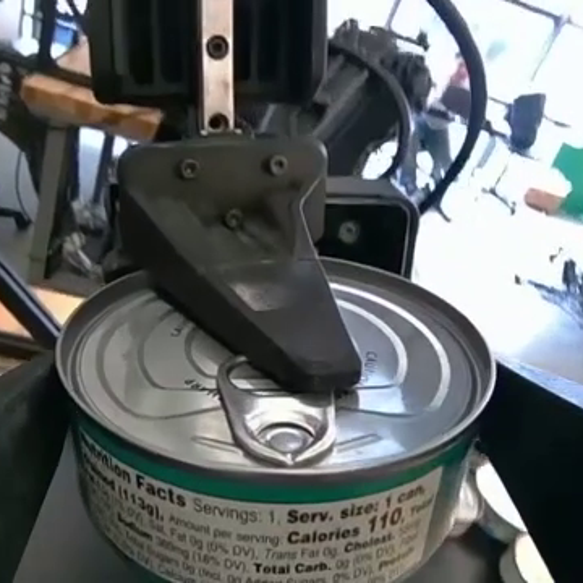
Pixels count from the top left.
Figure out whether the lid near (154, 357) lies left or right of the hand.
Left
